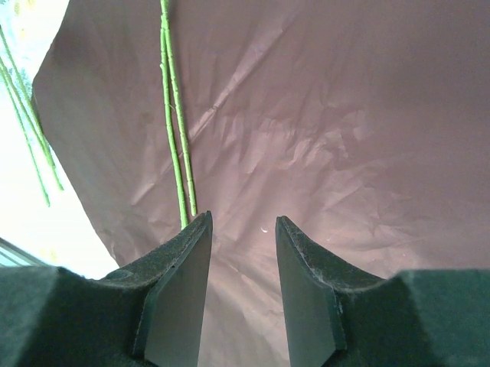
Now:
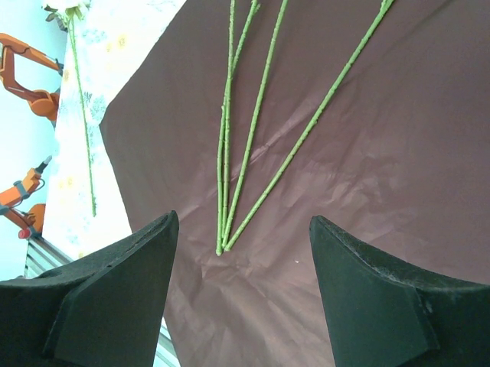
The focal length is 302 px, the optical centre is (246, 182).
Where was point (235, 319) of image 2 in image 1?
[211, 296]
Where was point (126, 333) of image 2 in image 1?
on the gripper
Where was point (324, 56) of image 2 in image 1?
out of view
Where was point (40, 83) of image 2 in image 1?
out of view
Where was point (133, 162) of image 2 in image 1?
[75, 143]
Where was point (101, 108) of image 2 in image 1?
[26, 84]
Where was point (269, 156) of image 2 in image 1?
[220, 119]
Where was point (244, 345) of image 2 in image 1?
[224, 320]
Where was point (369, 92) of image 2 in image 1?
[322, 29]
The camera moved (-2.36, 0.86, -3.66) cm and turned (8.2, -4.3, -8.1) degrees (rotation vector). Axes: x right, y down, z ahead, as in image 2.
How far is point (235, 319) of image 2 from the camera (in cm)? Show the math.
Match in image 1: (211, 296)
Lens distortion: small
Without the rotation = (211, 296) rotated by (-8.2, 4.3, 8.1) degrees = (212, 342)
Parallax in x = 212 - 235 = -23 px
Pixels from centre = 212 - 246 = -34 px
Depth = (focal length × move right - pixels from centre × move ahead) / parallax = (302 × (-2.36) - (-34) × (-3.66)) / (-23) = (-712.72 - 124.44) / (-23) = -837.16 / (-23) = 36.4 cm
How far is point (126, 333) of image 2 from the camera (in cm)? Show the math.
Match in image 1: it moves with the camera, so can't triangulate
Estimated depth ≈ 8.7 cm
